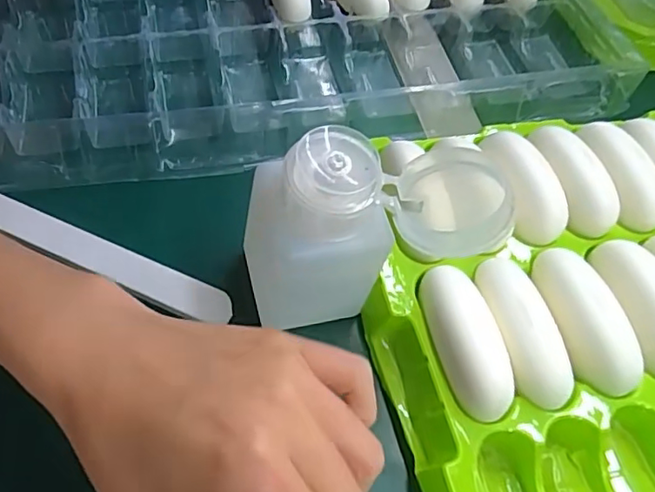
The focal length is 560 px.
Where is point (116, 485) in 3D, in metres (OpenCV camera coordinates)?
(-0.064, 0.070, 0.171)

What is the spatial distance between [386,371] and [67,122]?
0.212m

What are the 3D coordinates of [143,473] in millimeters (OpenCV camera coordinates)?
(-55, 66, 170)

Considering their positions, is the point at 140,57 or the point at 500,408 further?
the point at 140,57

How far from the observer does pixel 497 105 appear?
1.255 feet

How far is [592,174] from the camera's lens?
11.82 inches

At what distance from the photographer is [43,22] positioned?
14.41 inches

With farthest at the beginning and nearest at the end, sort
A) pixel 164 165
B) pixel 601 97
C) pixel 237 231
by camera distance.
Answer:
pixel 601 97 > pixel 237 231 > pixel 164 165

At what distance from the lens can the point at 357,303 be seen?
0.279 metres

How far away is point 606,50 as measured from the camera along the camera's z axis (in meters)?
0.392

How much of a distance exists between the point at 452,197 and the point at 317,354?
0.079 meters

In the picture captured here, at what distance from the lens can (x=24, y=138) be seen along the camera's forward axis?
0.986 feet

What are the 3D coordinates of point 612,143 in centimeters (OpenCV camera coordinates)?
(15.9, -6.0, 33.4)

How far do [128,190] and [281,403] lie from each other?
0.184 metres

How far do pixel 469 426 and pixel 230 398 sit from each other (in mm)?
124

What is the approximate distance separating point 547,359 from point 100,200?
0.241 m

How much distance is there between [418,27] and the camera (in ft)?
1.300

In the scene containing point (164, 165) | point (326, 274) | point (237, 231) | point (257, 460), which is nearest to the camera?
point (257, 460)

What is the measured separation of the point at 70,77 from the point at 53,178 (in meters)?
0.092

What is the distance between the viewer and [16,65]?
32.4 centimetres

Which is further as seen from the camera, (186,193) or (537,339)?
(186,193)

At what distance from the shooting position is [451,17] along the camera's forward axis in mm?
397

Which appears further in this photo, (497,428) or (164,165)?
(164,165)
